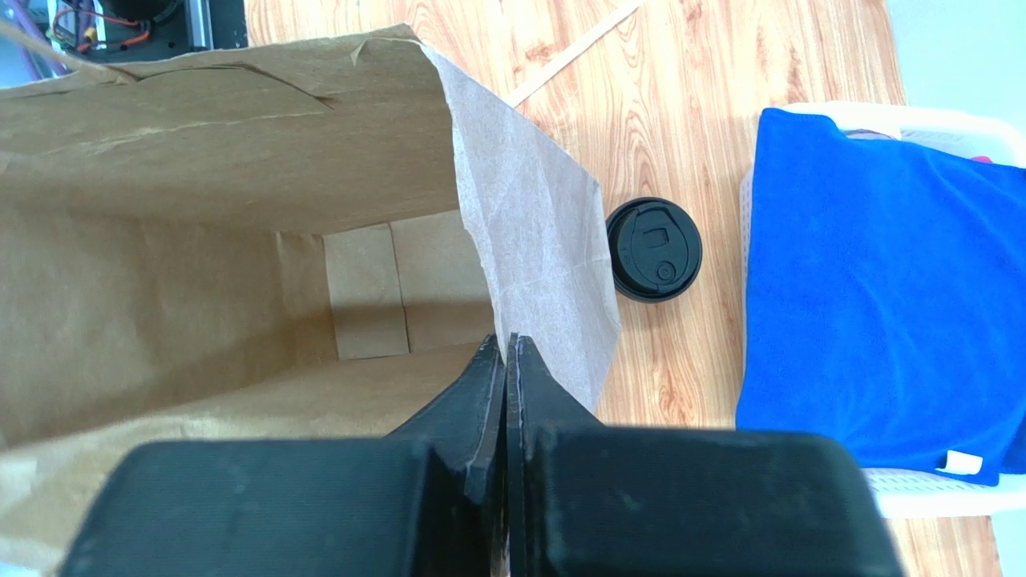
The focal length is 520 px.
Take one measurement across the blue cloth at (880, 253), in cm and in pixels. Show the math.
Physical size ≈ 34.2 cm
Edges: (880, 104), (880, 494)
Size in pixels = 494 - 104 = 390 px
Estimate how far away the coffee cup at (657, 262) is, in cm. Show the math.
Physical size ≈ 8.6 cm
Edges: (649, 197), (662, 301)
Size in pixels = sqrt((662 - 649)^2 + (301 - 197)^2) = 105 px
Depth = focal length * physical size / size in pixels = 520 * 8.6 / 105 = 42.6 cm
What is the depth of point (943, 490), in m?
0.447
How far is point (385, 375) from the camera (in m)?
0.369
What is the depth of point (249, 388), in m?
0.357
